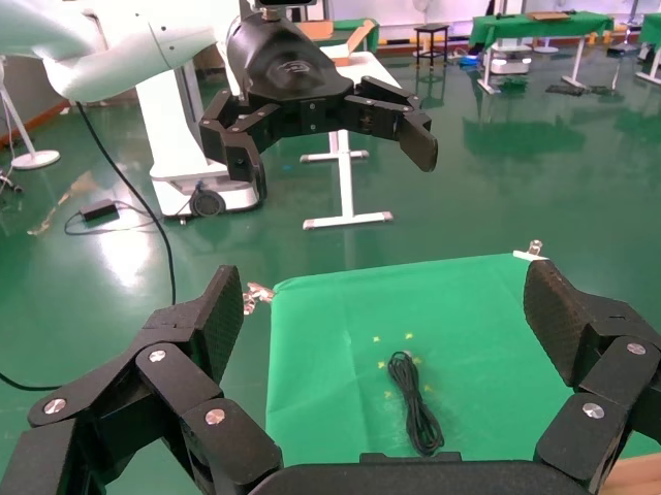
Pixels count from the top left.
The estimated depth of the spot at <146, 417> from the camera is 9.8 cm.
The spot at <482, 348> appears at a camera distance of 79.0 cm.
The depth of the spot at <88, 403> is 9.0 cm.
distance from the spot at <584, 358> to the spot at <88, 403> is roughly 11.4 cm
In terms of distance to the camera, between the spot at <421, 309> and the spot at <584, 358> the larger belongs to the spot at <421, 309>.
